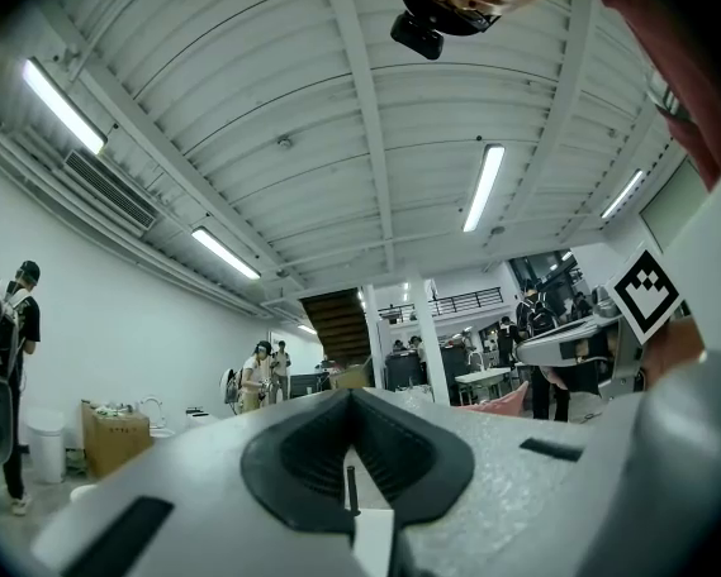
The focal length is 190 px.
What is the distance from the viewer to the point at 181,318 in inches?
92.62

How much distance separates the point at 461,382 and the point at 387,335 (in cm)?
208.5

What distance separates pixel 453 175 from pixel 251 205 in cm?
237.0

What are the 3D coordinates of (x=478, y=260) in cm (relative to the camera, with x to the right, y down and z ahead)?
(221.3, -53.8, 329.5)

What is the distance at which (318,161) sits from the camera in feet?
5.37

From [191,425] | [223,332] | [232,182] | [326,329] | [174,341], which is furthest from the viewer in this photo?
[326,329]

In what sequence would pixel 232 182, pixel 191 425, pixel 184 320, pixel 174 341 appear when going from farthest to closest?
pixel 184 320 > pixel 174 341 > pixel 191 425 > pixel 232 182

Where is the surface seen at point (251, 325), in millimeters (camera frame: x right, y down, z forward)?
(-2635, 908, 4155)

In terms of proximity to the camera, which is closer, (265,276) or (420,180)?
(420,180)

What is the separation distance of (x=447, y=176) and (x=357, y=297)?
293.1 centimetres

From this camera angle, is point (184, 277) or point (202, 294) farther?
point (202, 294)

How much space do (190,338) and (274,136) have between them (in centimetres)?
324.9

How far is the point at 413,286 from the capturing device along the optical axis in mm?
3333

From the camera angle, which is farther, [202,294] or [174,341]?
[202,294]

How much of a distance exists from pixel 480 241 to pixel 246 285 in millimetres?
4615

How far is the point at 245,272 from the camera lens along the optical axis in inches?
97.89

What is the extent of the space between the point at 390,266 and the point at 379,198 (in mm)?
1491

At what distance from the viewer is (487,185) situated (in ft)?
5.41

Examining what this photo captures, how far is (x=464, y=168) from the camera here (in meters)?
1.84

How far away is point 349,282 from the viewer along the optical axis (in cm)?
355.8

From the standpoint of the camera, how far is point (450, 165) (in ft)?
5.89

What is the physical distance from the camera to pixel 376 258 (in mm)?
3391

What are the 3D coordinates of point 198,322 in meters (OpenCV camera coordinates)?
(-2.850, 0.589, 2.680)
